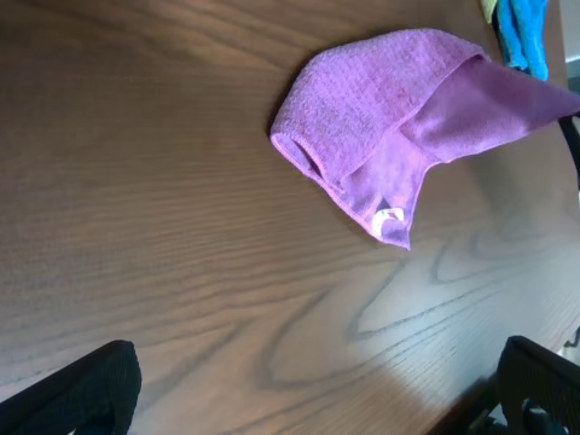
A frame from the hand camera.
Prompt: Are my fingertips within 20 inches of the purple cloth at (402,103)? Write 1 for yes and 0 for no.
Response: 1

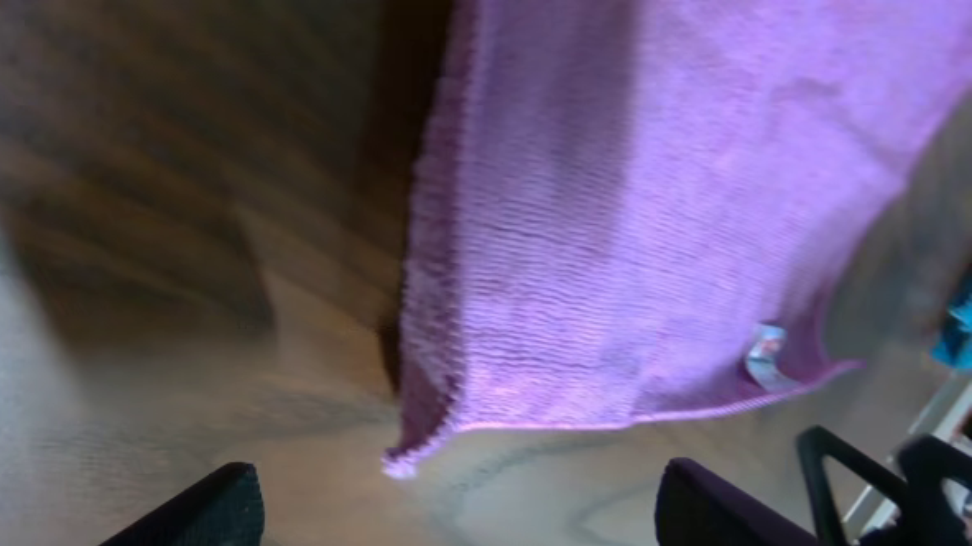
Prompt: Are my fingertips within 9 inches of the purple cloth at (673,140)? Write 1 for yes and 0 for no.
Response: 1

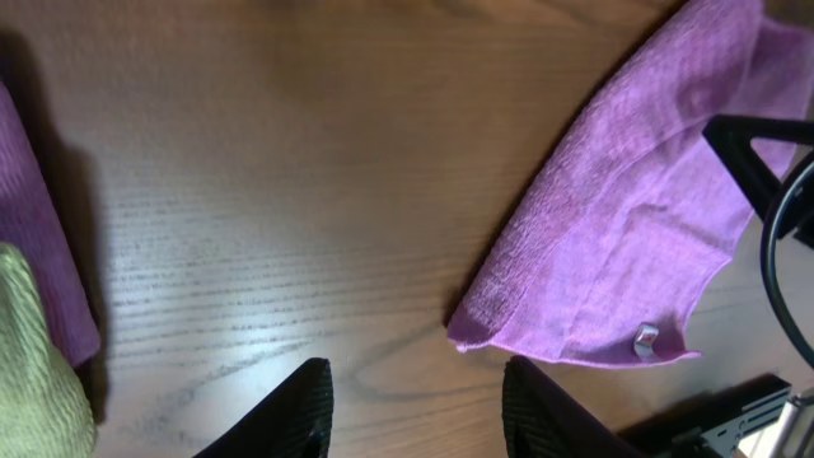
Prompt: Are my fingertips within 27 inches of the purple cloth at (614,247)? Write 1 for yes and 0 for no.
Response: 1

